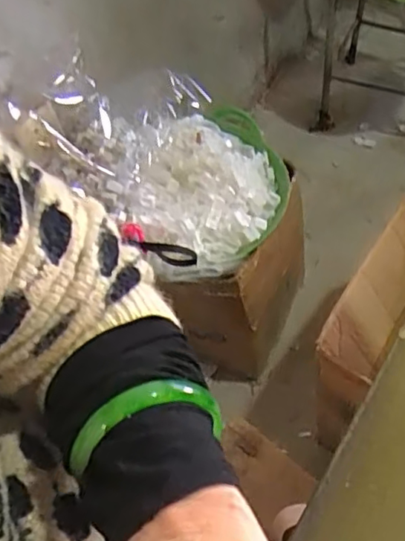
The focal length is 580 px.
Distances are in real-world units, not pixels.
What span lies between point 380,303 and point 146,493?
739 millimetres

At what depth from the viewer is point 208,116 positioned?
1.09 metres

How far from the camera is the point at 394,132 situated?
1.53 m

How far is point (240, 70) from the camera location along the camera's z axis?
138.5 centimetres

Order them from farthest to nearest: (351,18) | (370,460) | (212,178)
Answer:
(351,18), (212,178), (370,460)

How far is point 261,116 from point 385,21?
445mm

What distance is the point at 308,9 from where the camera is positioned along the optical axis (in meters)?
1.60

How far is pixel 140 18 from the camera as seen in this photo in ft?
3.83

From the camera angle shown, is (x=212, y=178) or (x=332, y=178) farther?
(x=332, y=178)

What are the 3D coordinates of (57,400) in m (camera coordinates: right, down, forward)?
(-0.069, 0.065, 0.297)

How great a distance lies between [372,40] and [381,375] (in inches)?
63.34

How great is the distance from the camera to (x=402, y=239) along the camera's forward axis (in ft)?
3.20

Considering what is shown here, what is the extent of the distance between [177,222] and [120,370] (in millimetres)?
672

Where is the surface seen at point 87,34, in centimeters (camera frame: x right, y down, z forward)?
(-18.7, -40.1, 106.4)

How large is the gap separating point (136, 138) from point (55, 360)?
775 mm

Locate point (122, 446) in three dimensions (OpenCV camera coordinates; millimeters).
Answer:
(-33, 76, 255)

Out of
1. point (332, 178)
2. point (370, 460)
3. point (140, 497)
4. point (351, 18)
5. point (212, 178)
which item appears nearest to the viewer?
point (140, 497)

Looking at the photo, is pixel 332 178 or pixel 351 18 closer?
pixel 332 178

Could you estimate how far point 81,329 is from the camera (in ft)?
1.04

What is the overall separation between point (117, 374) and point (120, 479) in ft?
0.19

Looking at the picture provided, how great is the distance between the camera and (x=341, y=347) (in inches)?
32.71

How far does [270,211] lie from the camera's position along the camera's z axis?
1007 mm
